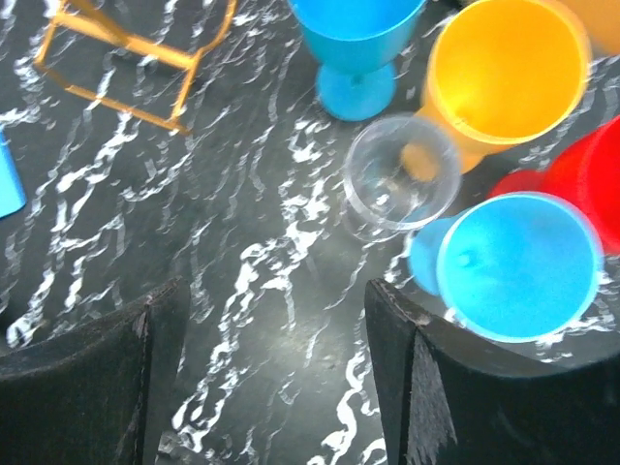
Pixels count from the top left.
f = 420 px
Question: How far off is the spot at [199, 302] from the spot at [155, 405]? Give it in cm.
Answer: 31.7

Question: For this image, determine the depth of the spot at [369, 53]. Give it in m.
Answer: 0.266

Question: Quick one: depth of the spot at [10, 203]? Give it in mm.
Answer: 439

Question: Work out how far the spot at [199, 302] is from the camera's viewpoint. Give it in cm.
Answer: 42.0

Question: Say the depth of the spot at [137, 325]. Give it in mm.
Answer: 100

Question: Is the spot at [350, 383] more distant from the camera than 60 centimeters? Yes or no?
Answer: No.

